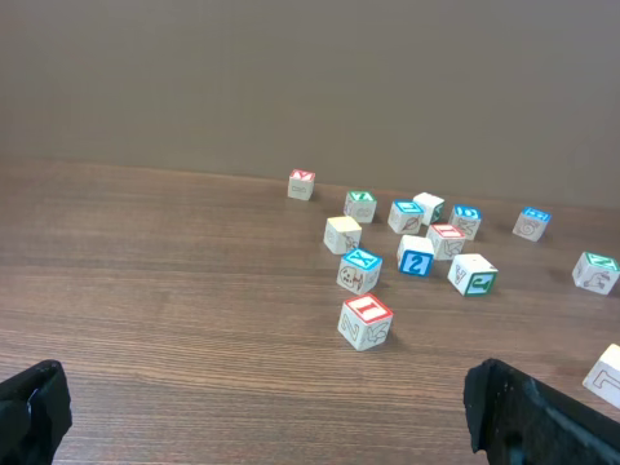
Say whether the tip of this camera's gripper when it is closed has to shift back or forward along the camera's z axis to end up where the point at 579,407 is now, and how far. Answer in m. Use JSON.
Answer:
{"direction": "back", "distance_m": 0.021}

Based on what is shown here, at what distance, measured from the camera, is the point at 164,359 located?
30.3cm

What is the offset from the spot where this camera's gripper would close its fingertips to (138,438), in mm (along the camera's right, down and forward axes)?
(-96, 93, 154)

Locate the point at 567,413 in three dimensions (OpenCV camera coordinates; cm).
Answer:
(4.2, 3.0, 7.2)

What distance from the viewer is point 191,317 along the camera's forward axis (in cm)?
34.7

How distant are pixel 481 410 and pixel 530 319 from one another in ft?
1.19

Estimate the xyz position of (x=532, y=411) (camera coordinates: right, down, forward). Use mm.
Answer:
(41, 33, 80)

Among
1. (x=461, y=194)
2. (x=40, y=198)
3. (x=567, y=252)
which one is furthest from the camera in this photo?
(x=461, y=194)

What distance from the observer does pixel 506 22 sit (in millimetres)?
540

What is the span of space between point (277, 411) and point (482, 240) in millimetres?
367

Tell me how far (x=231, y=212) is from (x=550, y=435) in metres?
0.47

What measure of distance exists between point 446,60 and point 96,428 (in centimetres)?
55.7

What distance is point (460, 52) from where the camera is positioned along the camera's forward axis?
21.85 inches

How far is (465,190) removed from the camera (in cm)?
65.7

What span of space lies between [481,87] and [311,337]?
1.406 ft

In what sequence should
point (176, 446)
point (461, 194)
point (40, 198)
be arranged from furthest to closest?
point (461, 194)
point (40, 198)
point (176, 446)

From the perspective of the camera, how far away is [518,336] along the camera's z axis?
1.283ft

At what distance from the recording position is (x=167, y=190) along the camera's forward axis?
0.54 m

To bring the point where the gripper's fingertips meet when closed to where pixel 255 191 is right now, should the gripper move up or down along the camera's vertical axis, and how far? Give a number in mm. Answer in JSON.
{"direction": "up", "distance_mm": 90}

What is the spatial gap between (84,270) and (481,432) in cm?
37.5

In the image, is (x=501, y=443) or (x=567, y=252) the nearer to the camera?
(x=501, y=443)

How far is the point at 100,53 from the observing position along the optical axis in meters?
0.52

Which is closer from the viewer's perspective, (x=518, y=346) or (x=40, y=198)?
(x=518, y=346)

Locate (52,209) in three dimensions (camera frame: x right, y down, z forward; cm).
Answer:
(-29.9, -2.6, 46.0)

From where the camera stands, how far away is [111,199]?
502 mm

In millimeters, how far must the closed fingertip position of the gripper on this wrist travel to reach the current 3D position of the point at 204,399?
212

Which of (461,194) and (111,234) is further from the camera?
(461,194)
